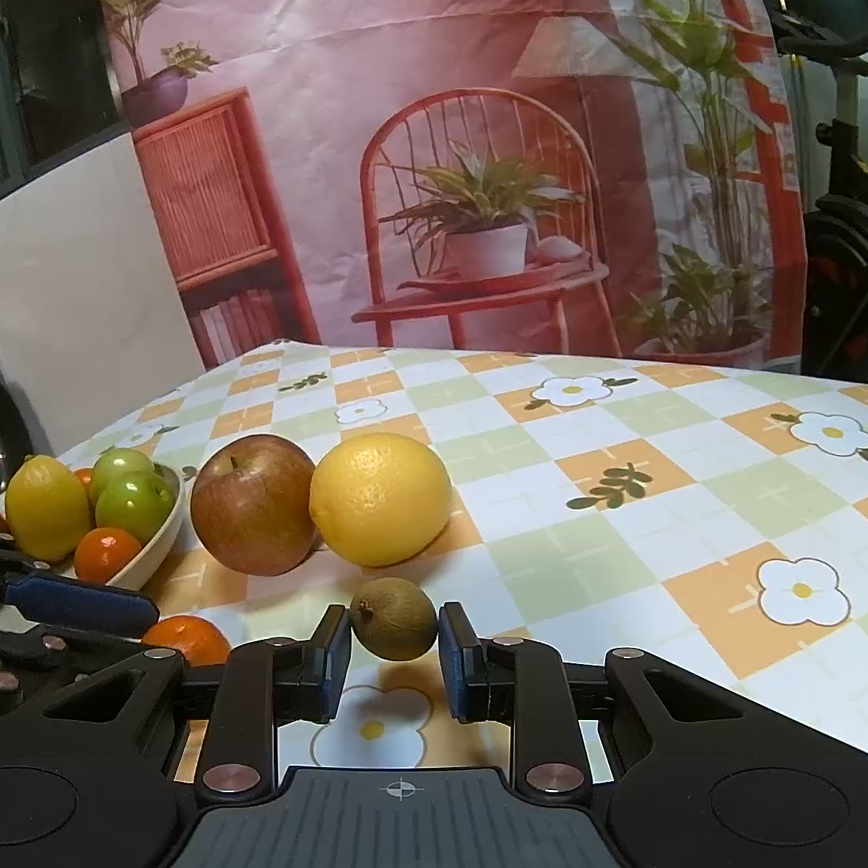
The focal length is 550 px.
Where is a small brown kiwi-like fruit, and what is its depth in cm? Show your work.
Position in the image: (392, 616)
Edge pixels: (393, 578), (393, 660)
Size in pixels = 660 - 578 = 82 px
Physical size ≈ 2.3 cm
Distance from the camera = focal length * physical size / size in pixels = 550 * 2.3 / 82 = 15.4 cm
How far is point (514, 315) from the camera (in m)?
0.908
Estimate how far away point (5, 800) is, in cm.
4.2
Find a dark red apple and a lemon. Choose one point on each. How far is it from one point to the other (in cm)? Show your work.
Dark red apple: at (249, 496), depth ≈ 22.5 cm
Lemon: at (380, 489), depth ≈ 21.2 cm
Offset across the image ≈ 5.5 cm
Depth offset = 22.5 - 21.2 = 1.3 cm
Straight-line distance = sqrt(offset across the image^2 + depth offset^2) = sqrt(5.5^2 + 1.3^2) = 5.7 cm
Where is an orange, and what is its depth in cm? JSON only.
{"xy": [200, 643], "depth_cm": 18.6}
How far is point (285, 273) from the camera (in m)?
0.840
